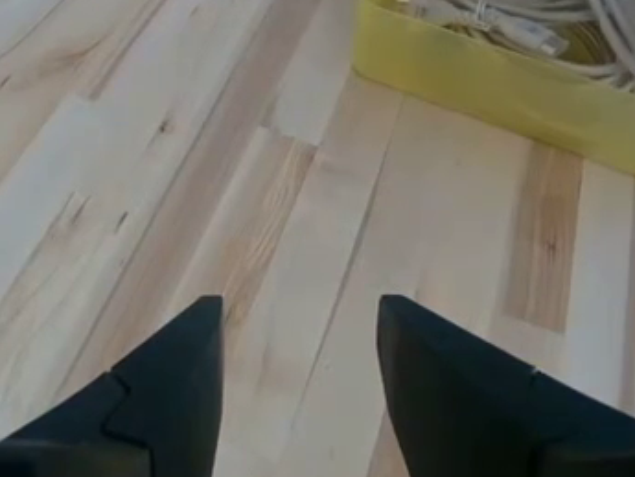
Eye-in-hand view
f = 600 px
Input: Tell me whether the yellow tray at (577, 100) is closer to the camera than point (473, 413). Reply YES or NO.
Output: NO
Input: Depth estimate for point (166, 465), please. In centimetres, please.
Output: about 6.2cm
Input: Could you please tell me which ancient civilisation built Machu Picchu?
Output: The Inca
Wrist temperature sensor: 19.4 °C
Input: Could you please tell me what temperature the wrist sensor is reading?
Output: The wrist sensor is reading 19.4 °C.
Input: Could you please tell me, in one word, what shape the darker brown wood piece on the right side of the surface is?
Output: Rectangular
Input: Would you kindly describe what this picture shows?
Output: Two dark gripper fingers are held over a light wooden surface, with a yellow container of pale cables at the top right.
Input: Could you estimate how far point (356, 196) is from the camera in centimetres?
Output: about 39.7cm
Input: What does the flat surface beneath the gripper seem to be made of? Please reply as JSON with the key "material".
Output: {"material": "wood"}
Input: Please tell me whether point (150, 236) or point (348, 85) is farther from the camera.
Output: point (348, 85)
